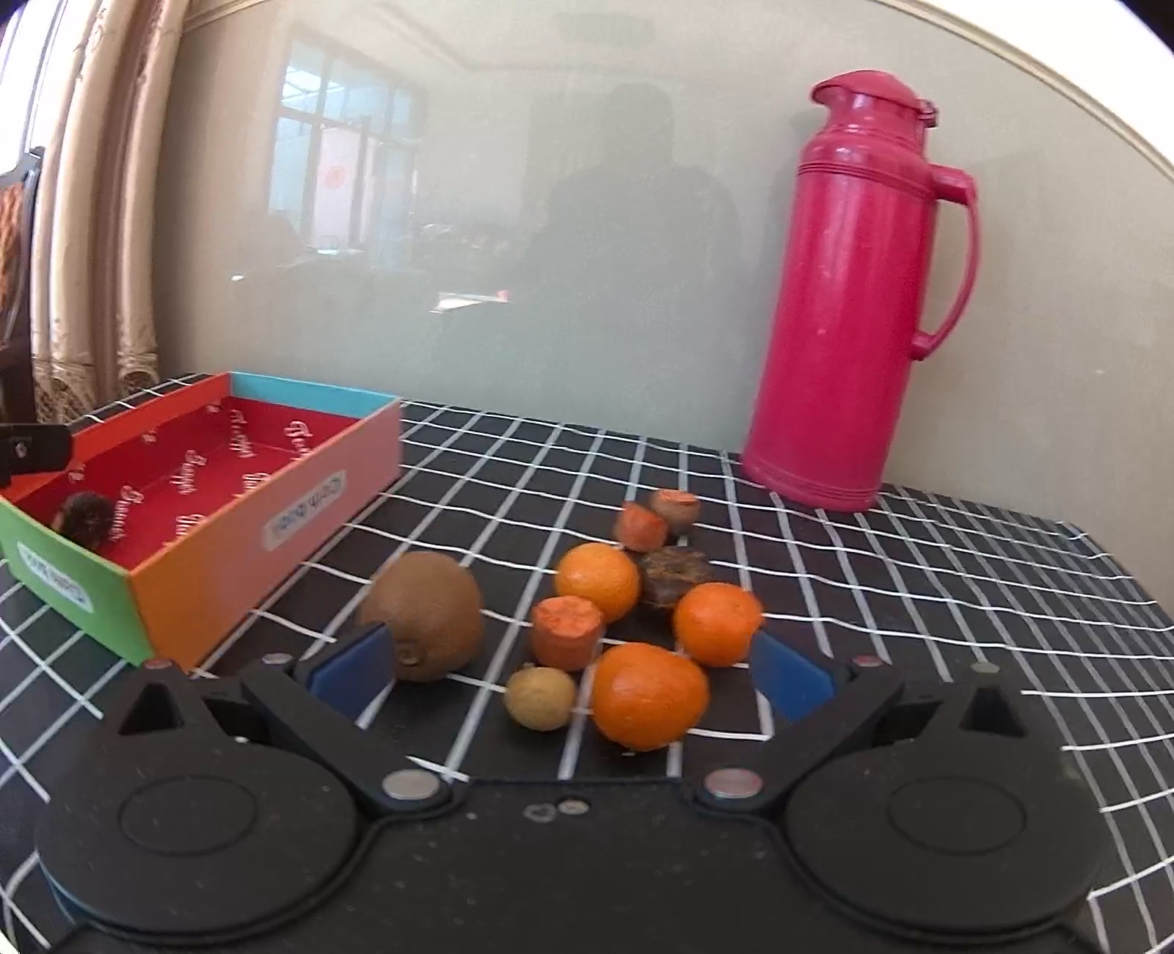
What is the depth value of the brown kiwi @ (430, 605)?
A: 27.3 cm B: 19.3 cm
B: 19.3 cm
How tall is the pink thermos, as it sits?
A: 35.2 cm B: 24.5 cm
A: 35.2 cm
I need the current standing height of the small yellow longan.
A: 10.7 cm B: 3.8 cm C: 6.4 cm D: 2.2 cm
D: 2.2 cm
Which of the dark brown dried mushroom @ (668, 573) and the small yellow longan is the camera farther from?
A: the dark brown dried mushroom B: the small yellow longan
A: the dark brown dried mushroom
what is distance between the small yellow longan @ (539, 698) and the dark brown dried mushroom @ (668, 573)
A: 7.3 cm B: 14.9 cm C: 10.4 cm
C: 10.4 cm
